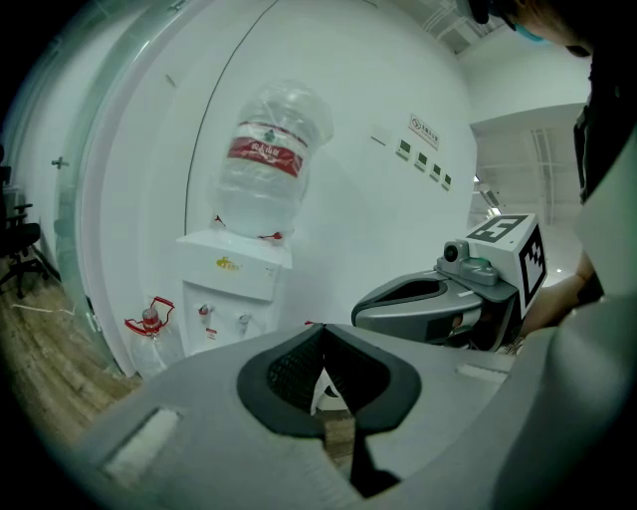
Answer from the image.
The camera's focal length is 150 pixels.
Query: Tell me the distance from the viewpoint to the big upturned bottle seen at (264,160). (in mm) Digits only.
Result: 297
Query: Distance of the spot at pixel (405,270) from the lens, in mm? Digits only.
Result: 774
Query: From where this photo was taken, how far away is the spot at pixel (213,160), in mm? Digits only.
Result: 441
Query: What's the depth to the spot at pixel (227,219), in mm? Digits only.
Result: 350
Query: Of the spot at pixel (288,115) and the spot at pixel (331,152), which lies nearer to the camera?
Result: spot at pixel (288,115)
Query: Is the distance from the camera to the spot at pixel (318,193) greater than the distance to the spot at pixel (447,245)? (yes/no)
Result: Yes
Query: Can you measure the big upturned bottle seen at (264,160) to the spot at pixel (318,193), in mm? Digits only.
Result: 307
